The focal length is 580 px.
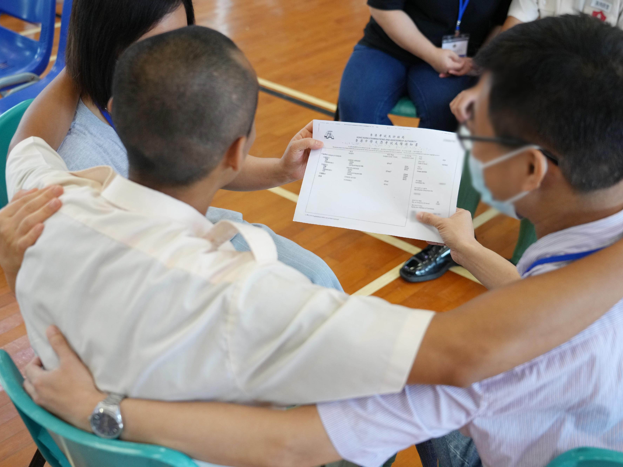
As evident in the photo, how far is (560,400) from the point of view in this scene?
0.80m

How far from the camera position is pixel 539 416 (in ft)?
2.69

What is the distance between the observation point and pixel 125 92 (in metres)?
0.88

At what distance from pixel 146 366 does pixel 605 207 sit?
69cm

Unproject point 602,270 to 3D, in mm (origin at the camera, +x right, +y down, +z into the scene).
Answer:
(386, 49, 770)

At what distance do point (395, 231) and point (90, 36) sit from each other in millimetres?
872

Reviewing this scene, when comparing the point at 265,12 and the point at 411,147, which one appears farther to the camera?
the point at 265,12

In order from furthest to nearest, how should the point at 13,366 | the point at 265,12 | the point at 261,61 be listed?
1. the point at 265,12
2. the point at 261,61
3. the point at 13,366

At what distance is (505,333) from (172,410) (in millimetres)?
438

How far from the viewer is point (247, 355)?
740 mm

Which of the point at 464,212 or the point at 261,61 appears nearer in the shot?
the point at 464,212

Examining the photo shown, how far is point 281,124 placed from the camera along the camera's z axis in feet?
11.7

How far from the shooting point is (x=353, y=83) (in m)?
2.50

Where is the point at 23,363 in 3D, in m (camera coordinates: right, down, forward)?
(-1.00, 0.45, 2.03)

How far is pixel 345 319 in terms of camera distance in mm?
718

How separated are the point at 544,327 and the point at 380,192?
0.71m

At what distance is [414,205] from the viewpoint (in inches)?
53.7

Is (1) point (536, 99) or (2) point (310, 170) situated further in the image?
(2) point (310, 170)

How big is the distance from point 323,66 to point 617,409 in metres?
3.86

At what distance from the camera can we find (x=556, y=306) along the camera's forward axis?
735 mm

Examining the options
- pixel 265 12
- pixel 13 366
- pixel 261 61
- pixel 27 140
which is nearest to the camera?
pixel 13 366

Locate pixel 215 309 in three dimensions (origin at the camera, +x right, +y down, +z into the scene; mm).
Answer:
(-120, 95, 731)

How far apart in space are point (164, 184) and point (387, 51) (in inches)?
73.1
